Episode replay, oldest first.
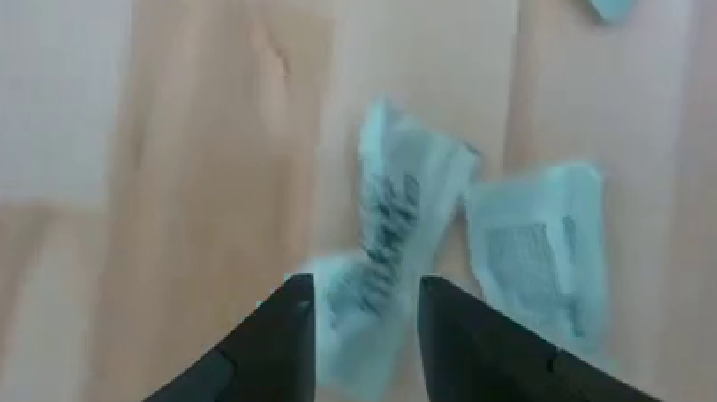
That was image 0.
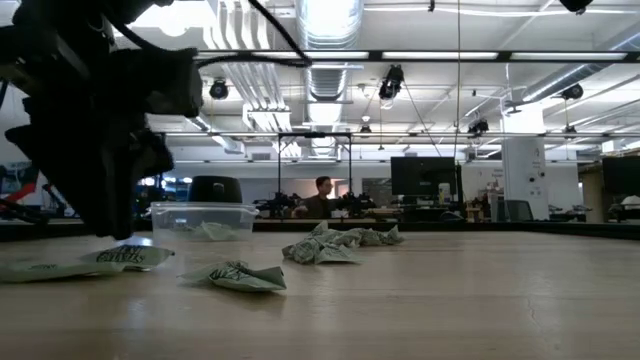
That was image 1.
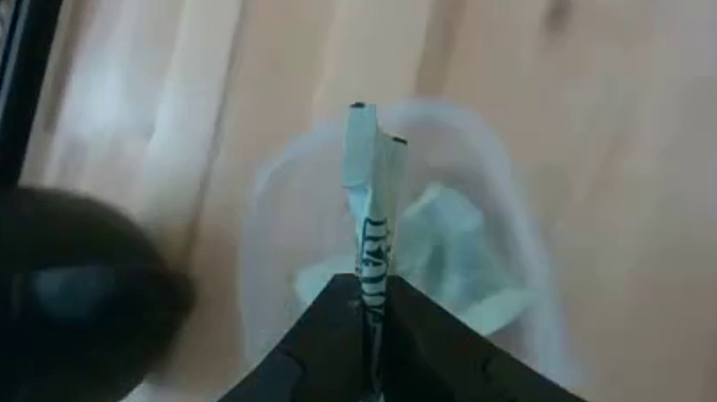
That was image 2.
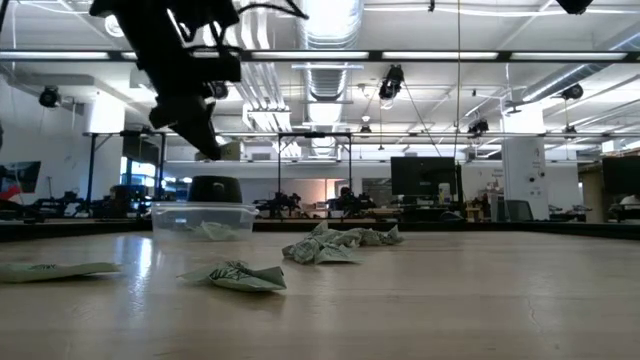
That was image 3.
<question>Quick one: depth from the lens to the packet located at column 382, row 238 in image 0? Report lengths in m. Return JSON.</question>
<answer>{"estimate_m": 0.13}</answer>
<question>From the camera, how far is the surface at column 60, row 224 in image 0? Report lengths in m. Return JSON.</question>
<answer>{"estimate_m": 0.11}</answer>
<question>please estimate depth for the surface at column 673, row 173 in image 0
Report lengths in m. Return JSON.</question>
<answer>{"estimate_m": 0.15}</answer>
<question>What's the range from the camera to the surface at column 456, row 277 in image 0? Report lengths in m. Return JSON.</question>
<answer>{"estimate_m": 0.13}</answer>
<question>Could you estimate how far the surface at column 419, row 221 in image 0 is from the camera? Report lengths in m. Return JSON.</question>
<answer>{"estimate_m": 0.13}</answer>
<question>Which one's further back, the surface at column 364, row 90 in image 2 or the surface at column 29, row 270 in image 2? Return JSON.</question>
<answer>{"estimate": "surface at column 364, row 90 in image 2"}</answer>
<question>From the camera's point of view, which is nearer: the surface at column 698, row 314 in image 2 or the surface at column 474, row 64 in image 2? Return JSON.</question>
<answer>{"estimate": "surface at column 698, row 314 in image 2"}</answer>
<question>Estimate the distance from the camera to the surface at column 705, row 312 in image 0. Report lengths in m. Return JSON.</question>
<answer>{"estimate_m": 0.15}</answer>
